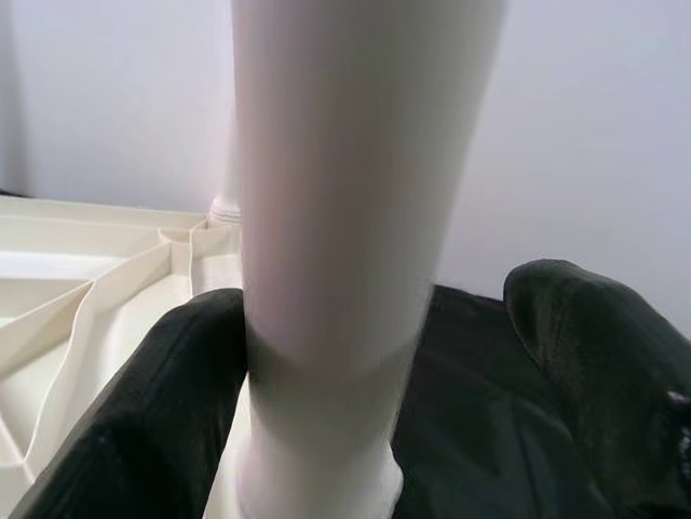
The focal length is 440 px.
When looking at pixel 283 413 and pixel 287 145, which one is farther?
pixel 283 413

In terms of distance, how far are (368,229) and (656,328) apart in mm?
47

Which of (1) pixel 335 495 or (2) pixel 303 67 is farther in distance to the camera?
(1) pixel 335 495

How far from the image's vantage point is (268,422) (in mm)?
92

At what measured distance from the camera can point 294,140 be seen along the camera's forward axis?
0.06m

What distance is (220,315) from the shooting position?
0.08 meters

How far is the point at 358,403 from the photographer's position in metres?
0.09

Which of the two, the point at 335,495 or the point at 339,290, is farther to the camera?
the point at 335,495

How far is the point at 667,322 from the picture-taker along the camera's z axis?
0.226ft

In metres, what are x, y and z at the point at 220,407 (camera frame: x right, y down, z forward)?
(-0.021, 0.025, 0.072)

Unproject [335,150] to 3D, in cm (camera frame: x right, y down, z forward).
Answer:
(-0.1, -1.4, 6.1)

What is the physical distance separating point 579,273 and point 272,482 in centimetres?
8.2

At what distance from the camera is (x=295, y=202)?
0.213 ft

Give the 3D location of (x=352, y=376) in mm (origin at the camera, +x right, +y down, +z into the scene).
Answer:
(1, 23, 81)

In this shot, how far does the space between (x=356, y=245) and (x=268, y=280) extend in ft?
0.06

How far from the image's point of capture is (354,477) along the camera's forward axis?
97 mm

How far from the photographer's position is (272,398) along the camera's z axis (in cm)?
8.7

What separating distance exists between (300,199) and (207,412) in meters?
0.04

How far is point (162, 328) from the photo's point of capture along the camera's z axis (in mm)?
73

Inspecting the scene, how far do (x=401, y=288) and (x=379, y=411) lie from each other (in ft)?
0.10
